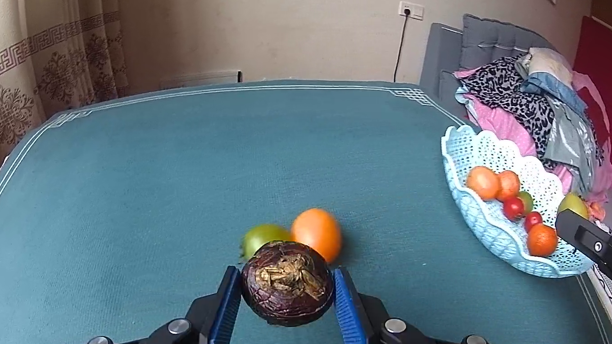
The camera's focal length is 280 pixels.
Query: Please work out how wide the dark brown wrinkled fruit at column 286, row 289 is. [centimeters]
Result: Close to 3.8 centimeters.
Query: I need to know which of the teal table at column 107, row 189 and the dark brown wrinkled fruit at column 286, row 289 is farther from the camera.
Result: The teal table, it's more distant.
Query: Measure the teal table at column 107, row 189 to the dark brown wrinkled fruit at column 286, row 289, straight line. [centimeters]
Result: 23.4 centimeters
